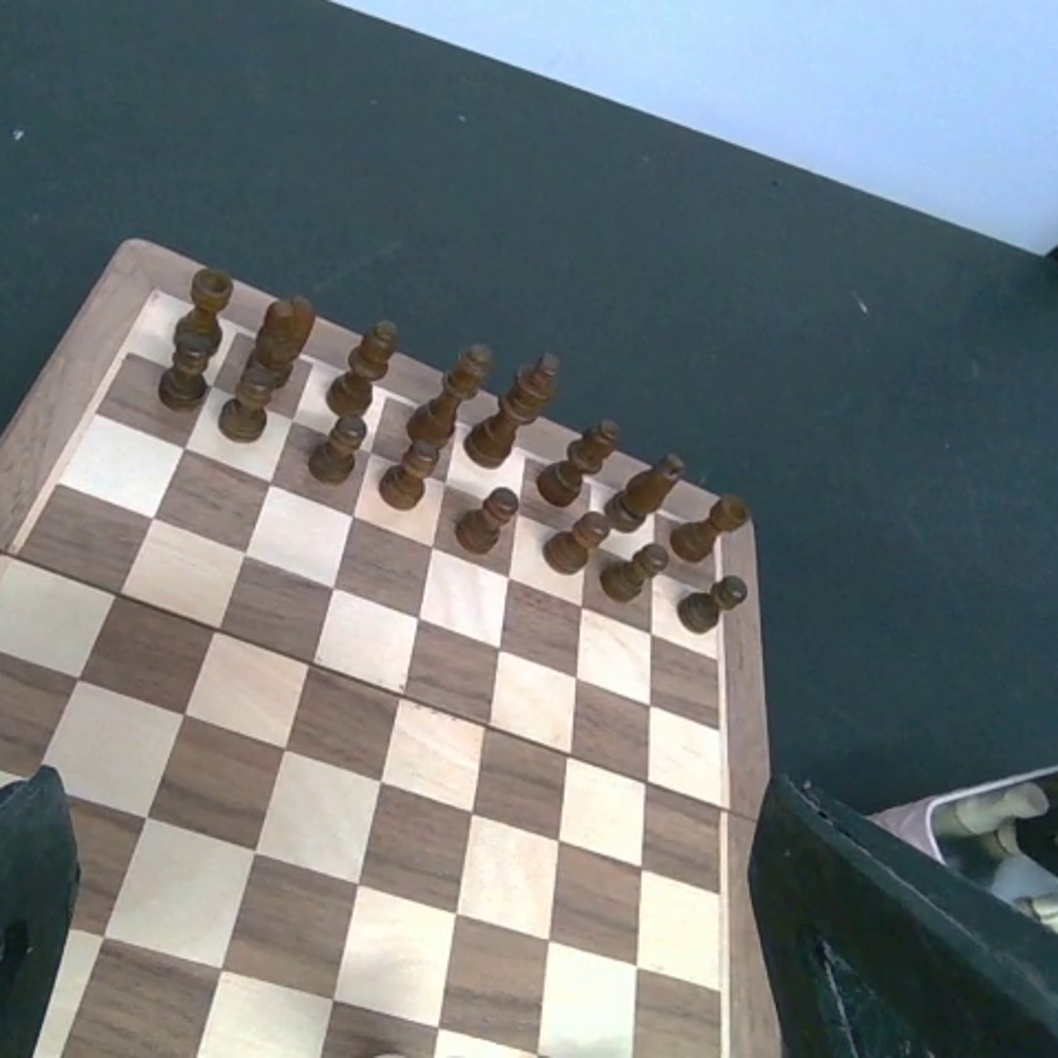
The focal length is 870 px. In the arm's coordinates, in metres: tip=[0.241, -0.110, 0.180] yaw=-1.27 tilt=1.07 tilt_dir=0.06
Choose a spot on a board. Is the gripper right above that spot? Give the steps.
Board: at (415, 794)
Spot straight below the gripper: (172, 971)
Error right in the image ≈ 0.064 m
Error up in the image ≈ 0.052 m
Image right, in the arm's axes = (cos(yaw), sin(yaw)) = (cos(-1.27), sin(-1.27)) = (0.296, -0.955)
Image up, in the arm's axes = (-sin(yaw), cos(yaw)) = (0.955, 0.296)
Move = error right * image right + error up * image up = 0.064 * (0.296, -0.955) + 0.052 * (0.955, 0.296) = (0.069, -0.046) m
New position = tip + move = (0.241, -0.110) + (0.069, -0.046) = (0.310, -0.156) m
Distance to move = sqrt(0.069^2 + (-0.046)^2) = 0.083 m
Lined up (within 0.02 m)? 0.083 >= 0.02, so no
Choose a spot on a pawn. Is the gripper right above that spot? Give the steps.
Pawn: at (479, 530)
Spot straight below the gripper: (172, 971)
Error right in the image ≈ 0.083 m
Error up in the image ≈ 0.145 m
Image right, in the arm's axes = (cos(yaw), sin(yaw)) = (cos(-1.27), sin(-1.27)) = (0.296, -0.955)
Image up, in the arm's axes = (-sin(yaw), cos(yaw)) = (0.955, 0.296)
Move = error right * image right + error up * image up = 0.083 * (0.296, -0.955) + 0.145 * (0.955, 0.296) = (0.163, -0.036) m
New position = tip + move = (0.241, -0.110) + (0.163, -0.036) = (0.404, -0.146) m
Distance to move = sqrt(0.163^2 + (-0.036)^2) = 0.167 m
Lined up (within 0.02 m)? 0.167 >= 0.02, so no
